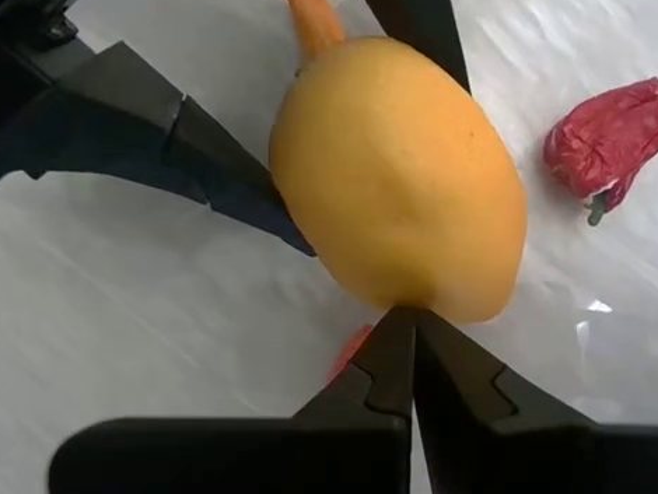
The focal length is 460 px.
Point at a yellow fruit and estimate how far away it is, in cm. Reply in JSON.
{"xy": [394, 172], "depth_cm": 9.1}
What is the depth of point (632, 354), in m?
0.140
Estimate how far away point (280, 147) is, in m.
0.103
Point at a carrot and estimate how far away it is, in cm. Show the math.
Position in the image: (317, 20)
Edges: (296, 27), (336, 17)
Apparent size = √((336 − 296)² + (27 − 17)²) = 41 px
Physical size ≈ 1.3 cm
Depth = focal length × physical size ÷ apparent size = 460 × 1.3 ÷ 41 = 14.6 cm
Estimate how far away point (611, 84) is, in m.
0.144
